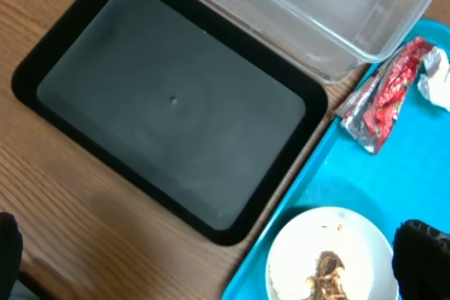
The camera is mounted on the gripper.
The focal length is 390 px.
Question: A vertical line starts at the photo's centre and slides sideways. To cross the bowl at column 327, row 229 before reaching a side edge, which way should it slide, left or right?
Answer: right

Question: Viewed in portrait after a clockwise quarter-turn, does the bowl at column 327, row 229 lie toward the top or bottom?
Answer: bottom

